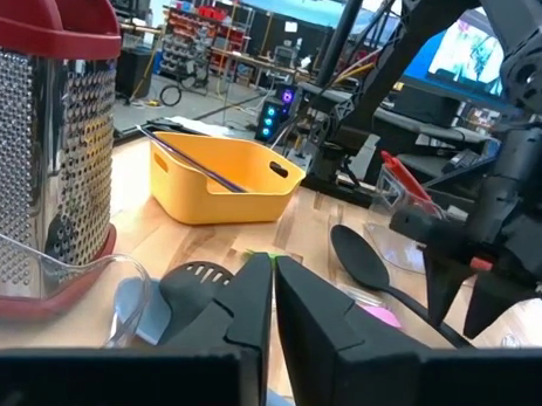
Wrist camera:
Depth ordering question: the surface at x=366, y=307 in front of the surface at x=183, y=76 relative to the camera?

yes

How far is the surface at x=416, y=256 to the surface at x=431, y=362? (in cm) A rough figure will do.

About 56 centimetres apart.

Which is further off, the surface at x=431, y=362 or the surface at x=286, y=325?

The surface at x=286, y=325, by depth.

